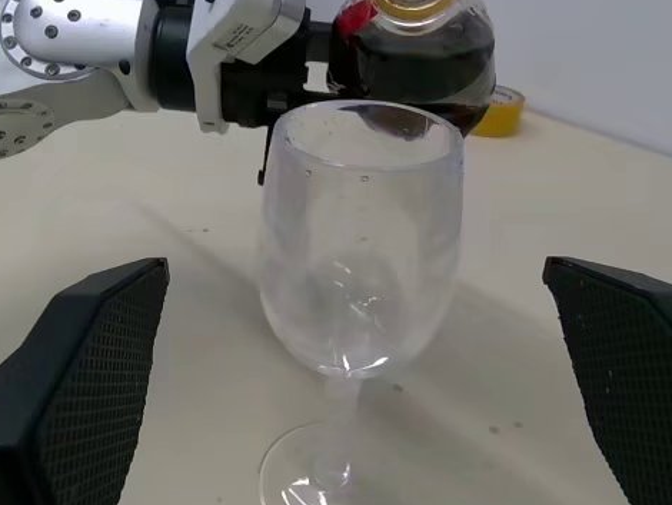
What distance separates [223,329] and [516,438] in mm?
172

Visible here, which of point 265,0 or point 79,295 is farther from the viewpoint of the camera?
point 265,0

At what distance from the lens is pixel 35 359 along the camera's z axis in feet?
0.21

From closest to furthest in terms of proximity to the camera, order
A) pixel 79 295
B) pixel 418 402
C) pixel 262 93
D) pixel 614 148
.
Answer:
1. pixel 79 295
2. pixel 262 93
3. pixel 418 402
4. pixel 614 148

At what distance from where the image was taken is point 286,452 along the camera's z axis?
0.28 meters

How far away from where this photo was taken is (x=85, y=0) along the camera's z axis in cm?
23.5

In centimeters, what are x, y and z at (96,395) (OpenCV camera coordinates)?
(-3.0, 1.8, 7.1)

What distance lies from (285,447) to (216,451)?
3.3 centimetres

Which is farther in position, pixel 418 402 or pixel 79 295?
pixel 418 402

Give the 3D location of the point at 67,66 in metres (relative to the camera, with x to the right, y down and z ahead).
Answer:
(-0.119, -0.082, 0.239)

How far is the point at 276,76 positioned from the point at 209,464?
18.0 centimetres

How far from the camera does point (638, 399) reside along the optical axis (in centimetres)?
8.1

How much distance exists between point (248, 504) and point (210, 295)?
0.15m

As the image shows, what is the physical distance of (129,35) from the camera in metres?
0.23

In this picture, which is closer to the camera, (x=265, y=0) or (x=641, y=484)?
(x=641, y=484)

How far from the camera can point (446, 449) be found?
288mm

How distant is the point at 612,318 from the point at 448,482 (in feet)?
0.69

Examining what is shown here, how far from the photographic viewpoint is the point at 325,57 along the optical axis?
0.835ft

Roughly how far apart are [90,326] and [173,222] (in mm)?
375

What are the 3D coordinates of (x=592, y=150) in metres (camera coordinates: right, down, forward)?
(0.284, -0.113, 0.640)

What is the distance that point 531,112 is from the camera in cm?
72.9

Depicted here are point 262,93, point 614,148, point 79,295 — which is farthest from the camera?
point 614,148

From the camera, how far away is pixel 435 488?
0.27m
